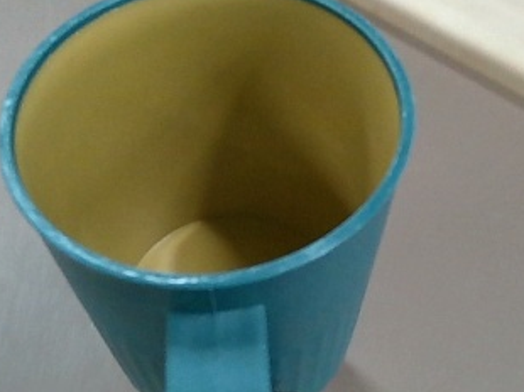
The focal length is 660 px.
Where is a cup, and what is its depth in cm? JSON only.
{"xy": [207, 139], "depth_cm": 18.5}
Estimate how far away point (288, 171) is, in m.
0.19
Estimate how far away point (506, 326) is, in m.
0.26
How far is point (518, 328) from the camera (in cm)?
25.6
